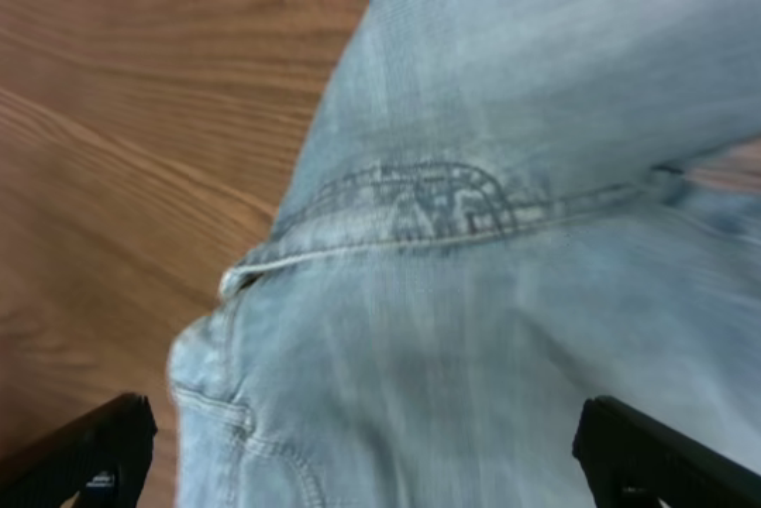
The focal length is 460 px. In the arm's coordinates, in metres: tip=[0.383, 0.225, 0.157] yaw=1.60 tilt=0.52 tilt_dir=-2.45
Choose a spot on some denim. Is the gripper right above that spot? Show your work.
Denim: pixel (499, 273)
Where the gripper would land: (451, 325)
Gap right in the image ≈ 0.021 m
Gap up in the image ≈ 0.023 m
Image right, in the arm's axes = (cos(yaw), sin(yaw)) = (cos(1.60), sin(1.60)) = (-0.029, 1.000)
Image up, in the arm's axes = (-sin(yaw), cos(yaw)) = (-1.000, -0.029)
Move = gap right × image right + gap up × image up = 0.021 × (-0.029, 1.000) + 0.023 × (-1.000, -0.029) = (-0.024, 0.020) m
Goal = tip + move = (0.383, 0.225) + (-0.024, 0.020) = (0.359, 0.245) m
Distance to move = √((-0.024)² + 0.020²) = 0.031 m
Lined up (within 0.02 m)? 0.031 ≥ 0.02, so no
